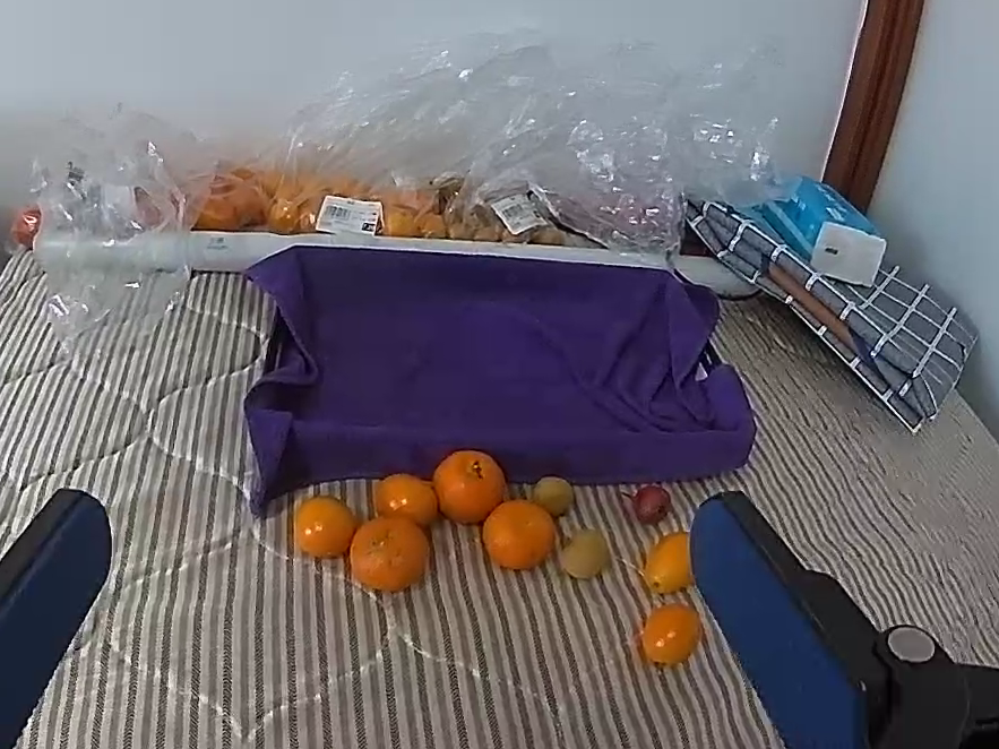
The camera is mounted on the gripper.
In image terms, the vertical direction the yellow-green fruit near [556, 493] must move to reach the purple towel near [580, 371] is up.
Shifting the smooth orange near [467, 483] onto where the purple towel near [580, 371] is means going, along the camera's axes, 0.096 m right, 0.049 m up and 0.123 m forward.
